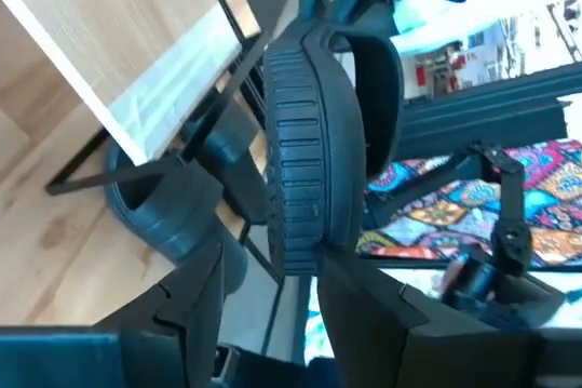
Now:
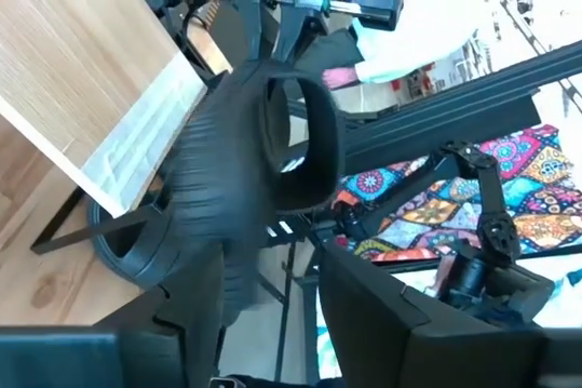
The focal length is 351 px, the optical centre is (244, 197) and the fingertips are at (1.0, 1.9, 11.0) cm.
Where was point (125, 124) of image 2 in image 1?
[157, 70]
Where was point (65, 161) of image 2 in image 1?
[93, 97]
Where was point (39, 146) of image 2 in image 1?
[69, 79]
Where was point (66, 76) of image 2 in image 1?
[101, 6]
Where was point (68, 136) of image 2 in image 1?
[98, 70]
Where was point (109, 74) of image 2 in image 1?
[146, 13]
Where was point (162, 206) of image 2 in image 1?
[187, 159]
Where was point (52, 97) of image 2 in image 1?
[86, 27]
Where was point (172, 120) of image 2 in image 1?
[203, 73]
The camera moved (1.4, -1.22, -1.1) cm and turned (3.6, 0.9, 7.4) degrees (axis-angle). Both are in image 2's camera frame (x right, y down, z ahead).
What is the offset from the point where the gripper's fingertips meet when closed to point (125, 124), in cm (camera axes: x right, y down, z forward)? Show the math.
Match in image 1: (157, 70)
Lens distortion: small
With the camera's turn undone = (157, 70) rotated by (-3.6, -0.9, -7.4) degrees = (139, 106)
Disparity in y = 106 - 124 = -18 px
Pixels from centre = 106 - 197 = -91 px
Depth = (focal length * move down - pixels from centre * move ahead) / disparity = (351 * (-1.22) - (-91) * (-1.1)) / (-18) = (-428.22 - 100.1) / (-18) = -528.32 / (-18) = 29.4 cm
Right of the camera = (x - centre x) * depth / focal length = (125 - 244) * 29.4 / 351 = -10.0 cm
Down from the camera = (y - centre y) * depth / focal length = (124 - 197) * 29.4 / 351 = -6.1 cm
Offset = (right, down, depth) - fingertips = (-10.0, -6.1, 29.4) - (1.0, 1.9, 11.0) = (-11.0, -8.0, 18.4) cm
Between the fingers? no
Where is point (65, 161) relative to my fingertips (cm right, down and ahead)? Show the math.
Match in image 1: (93, 97)
Lens distortion: small
With the camera's turn undone = (93, 97) rotated by (-3.6, -0.9, -7.4) degrees = (78, 140)
Disparity in y = 140 - 161 = -21 px
Pixels from centre = 140 - 197 = -57 px
Depth = (focal length * move down - pixels from centre * move ahead) / disparity = (351 * (-1.22) - (-57) * (-1.1)) / (-21) = (-428.22 - 62.7) / (-21) = -490.92 / (-21) = 23.4 cm
Right of the camera ≈ -12.1 cm
Down from the camera ≈ -2.4 cm
Offset = (right, down, depth) - fingertips = (-12.1, -2.4, 23.4) - (1.0, 1.9, 11.0) = (-13.1, -4.3, 12.4) cm
Between the fingers? no
